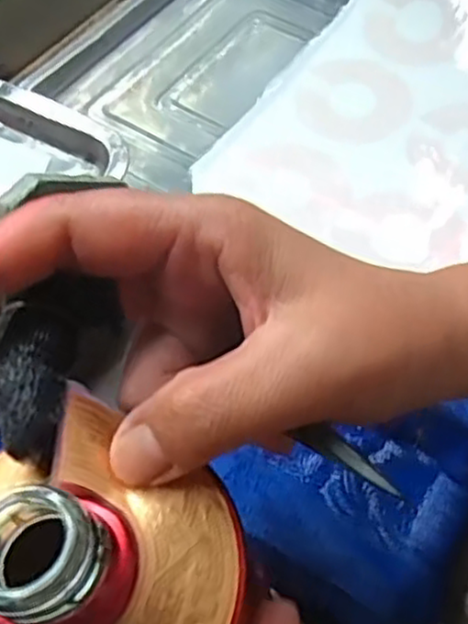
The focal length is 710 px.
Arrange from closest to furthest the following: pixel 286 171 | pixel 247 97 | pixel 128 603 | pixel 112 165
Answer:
pixel 128 603, pixel 112 165, pixel 286 171, pixel 247 97

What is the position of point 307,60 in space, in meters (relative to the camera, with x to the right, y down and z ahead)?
(0.055, -0.186, 0.516)

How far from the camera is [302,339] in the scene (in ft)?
0.570

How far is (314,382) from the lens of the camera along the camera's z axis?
17.1cm

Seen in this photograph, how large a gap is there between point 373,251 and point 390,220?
0.023 metres

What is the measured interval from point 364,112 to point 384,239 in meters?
0.109

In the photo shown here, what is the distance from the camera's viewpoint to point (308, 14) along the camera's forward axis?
554 mm

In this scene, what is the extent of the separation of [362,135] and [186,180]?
12.4cm

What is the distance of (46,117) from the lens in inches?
17.25

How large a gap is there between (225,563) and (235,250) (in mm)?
78

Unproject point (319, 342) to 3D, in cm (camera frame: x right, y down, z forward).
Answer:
(2.1, 0.7, 17.3)

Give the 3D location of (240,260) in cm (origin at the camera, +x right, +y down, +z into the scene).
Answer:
(0.2, -1.4, 18.7)

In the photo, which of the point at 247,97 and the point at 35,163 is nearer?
the point at 35,163

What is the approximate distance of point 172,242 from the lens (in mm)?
187

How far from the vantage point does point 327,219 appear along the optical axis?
1.459 feet

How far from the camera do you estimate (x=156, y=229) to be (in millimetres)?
186

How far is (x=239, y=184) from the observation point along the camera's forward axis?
1.494 feet

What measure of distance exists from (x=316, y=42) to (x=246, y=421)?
0.428 meters

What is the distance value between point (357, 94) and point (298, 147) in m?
0.068

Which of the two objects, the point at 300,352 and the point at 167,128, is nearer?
the point at 300,352

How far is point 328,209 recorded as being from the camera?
445 mm

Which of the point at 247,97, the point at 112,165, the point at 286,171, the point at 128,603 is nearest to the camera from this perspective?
the point at 128,603

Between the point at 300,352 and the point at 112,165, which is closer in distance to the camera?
the point at 300,352
